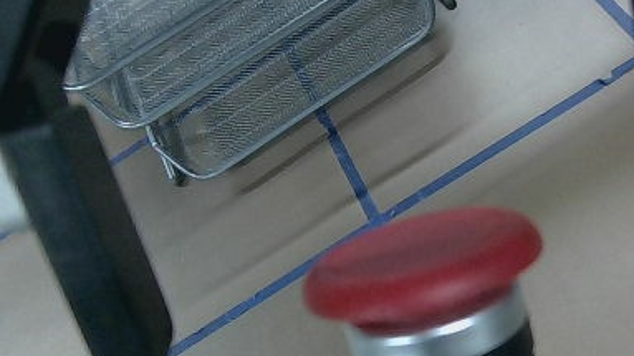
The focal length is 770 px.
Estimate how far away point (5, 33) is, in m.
0.095
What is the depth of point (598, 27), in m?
0.589
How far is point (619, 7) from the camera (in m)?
0.589
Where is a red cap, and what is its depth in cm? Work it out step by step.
Position in the image: (417, 274)
Edge pixels: (307, 303), (540, 240)
Size in the image = sqrt((540 - 307)^2 + (303 - 240)^2) = 241 px
Actual size: about 3.7 cm
Distance = focal length * actual size / size in the image = 770 * 3.7 / 241 = 11.8 cm
